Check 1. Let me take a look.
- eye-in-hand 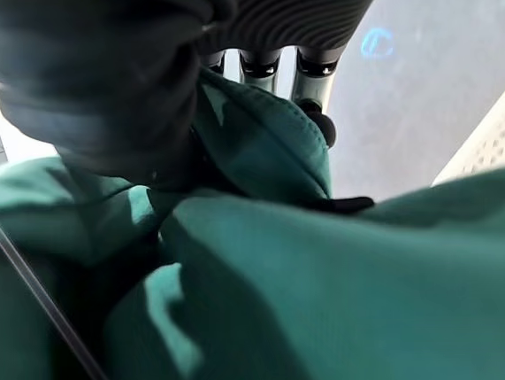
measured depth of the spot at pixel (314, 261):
66mm
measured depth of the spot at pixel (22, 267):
65mm
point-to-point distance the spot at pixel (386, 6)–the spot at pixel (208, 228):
571mm
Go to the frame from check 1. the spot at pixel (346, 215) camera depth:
91mm
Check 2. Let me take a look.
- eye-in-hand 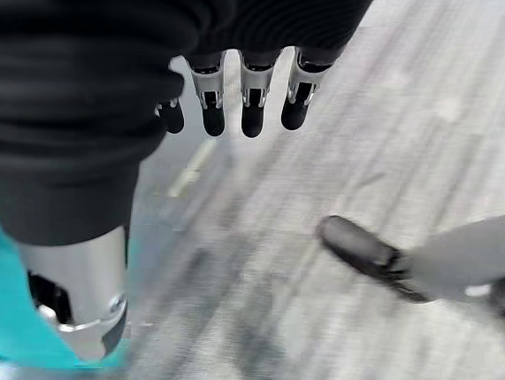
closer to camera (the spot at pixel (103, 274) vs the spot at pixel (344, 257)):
the spot at pixel (103, 274)
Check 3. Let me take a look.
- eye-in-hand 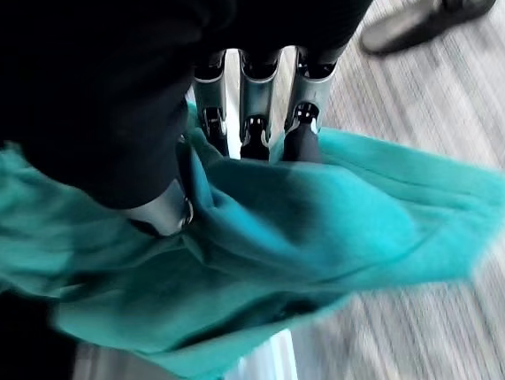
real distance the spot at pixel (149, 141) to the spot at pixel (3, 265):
112mm
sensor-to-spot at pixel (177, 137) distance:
74mm
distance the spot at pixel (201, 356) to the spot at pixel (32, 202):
103mm
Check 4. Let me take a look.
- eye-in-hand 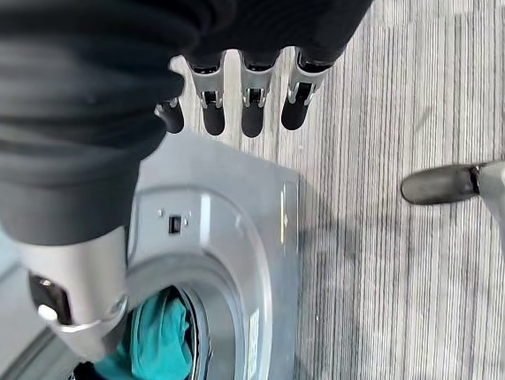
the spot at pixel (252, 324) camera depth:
393mm
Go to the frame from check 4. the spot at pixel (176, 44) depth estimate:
60mm
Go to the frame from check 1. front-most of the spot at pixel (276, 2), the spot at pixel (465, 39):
the spot at pixel (276, 2)
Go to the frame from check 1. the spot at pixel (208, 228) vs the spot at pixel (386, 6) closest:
the spot at pixel (208, 228)
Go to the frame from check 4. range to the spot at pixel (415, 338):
531mm
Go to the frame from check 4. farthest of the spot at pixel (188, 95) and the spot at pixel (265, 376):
the spot at pixel (188, 95)
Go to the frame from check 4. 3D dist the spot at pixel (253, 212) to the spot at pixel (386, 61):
410mm
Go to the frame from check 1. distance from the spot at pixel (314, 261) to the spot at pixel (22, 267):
72mm
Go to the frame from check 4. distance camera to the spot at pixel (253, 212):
380mm
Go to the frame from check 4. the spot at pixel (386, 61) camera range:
556mm
